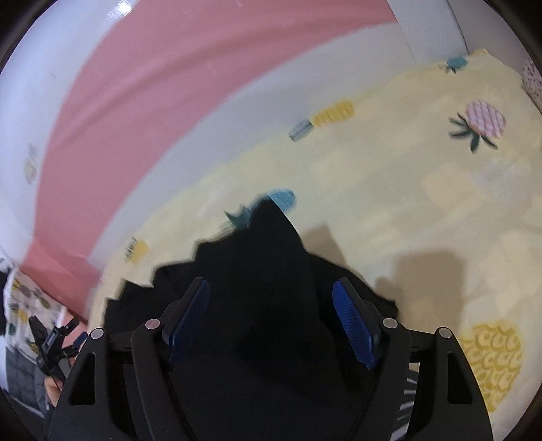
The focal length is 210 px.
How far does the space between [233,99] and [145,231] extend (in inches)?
22.18

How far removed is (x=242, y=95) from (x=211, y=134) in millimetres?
143

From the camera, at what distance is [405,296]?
0.606 ft

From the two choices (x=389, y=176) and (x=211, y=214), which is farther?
(x=211, y=214)

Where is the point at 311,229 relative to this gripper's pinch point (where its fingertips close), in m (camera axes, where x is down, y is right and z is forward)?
(-0.033, 0.064, 0.191)

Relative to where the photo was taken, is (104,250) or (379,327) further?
(104,250)

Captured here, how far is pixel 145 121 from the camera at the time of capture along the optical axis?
47.9 cm

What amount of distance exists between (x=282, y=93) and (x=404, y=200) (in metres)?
0.420

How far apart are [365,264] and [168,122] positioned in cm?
59.8

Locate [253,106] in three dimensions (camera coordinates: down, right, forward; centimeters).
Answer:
(-32.7, -4.4, 49.4)

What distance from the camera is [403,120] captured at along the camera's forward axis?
0.329 meters

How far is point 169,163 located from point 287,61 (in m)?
0.459

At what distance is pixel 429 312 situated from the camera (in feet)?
0.516

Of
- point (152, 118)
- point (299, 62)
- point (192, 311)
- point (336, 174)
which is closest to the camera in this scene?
point (192, 311)

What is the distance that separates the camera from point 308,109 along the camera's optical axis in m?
0.507

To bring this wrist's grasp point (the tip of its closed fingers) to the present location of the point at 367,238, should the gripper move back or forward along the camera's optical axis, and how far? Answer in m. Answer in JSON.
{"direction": "forward", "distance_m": 0.128}

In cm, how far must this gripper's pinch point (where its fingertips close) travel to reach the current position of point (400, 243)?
19.0

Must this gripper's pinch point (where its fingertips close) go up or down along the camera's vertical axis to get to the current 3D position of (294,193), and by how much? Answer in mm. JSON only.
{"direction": "up", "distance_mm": 101}

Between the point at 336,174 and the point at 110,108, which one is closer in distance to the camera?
the point at 336,174

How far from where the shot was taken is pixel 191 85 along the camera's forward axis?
434mm

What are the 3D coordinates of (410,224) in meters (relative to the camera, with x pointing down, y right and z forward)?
(-0.004, 0.185, 0.228)

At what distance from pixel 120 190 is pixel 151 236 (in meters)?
0.222

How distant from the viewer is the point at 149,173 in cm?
59.7

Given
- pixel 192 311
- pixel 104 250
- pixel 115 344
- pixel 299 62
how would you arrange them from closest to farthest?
pixel 115 344 → pixel 192 311 → pixel 299 62 → pixel 104 250

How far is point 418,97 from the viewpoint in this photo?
0.332m

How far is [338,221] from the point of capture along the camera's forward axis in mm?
301

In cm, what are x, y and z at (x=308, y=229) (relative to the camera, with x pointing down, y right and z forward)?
(0.3, 6.1, 32.4)
